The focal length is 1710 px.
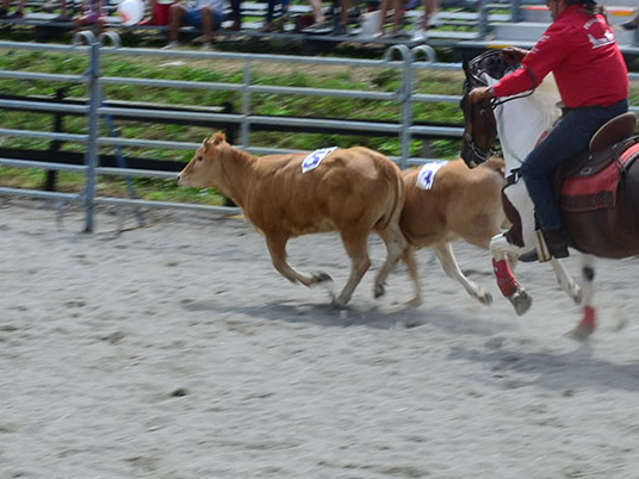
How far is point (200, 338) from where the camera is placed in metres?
9.59

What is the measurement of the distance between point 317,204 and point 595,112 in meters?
1.92

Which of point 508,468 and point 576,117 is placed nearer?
point 508,468

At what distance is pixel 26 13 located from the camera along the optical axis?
64.2 ft

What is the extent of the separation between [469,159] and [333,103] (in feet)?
19.4

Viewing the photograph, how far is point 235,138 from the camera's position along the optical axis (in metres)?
15.3

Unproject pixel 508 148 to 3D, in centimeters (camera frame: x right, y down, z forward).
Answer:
(108, -52, 987)

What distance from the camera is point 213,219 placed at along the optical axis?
14199 mm

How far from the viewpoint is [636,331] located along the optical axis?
398 inches

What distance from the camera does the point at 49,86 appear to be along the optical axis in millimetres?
17286

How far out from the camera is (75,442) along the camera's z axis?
7483 millimetres

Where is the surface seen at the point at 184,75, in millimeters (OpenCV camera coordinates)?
(-1371, -1661, 17308)

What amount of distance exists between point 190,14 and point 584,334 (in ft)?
30.0

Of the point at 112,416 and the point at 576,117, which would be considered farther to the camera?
the point at 576,117

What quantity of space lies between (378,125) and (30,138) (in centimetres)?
311

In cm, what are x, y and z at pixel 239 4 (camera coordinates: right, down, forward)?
(-85, -249, 1807)

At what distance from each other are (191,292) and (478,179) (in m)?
2.02

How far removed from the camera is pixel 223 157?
36.0 ft

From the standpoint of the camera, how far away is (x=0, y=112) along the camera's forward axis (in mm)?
17417

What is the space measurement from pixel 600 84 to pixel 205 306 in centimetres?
280
